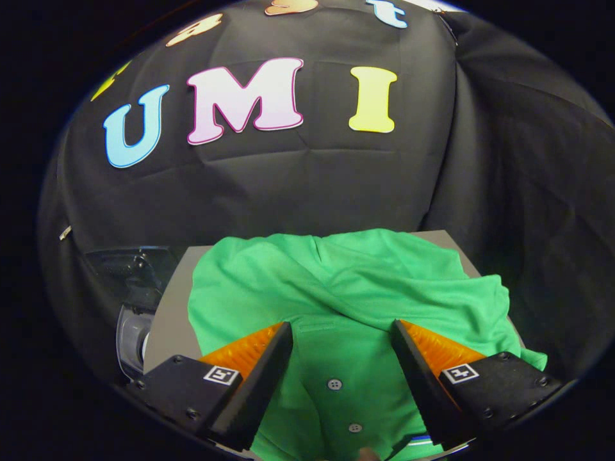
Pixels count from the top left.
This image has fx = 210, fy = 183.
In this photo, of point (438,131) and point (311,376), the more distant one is point (438,131).
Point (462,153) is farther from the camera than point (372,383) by 17.8 inches.
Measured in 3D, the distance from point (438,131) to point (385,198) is 14.5 inches.
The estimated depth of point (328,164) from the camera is 25.4 inches.
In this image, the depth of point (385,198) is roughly 29.3 inches.
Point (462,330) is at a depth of 4.4 inches.
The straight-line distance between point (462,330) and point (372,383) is 3.4 inches.
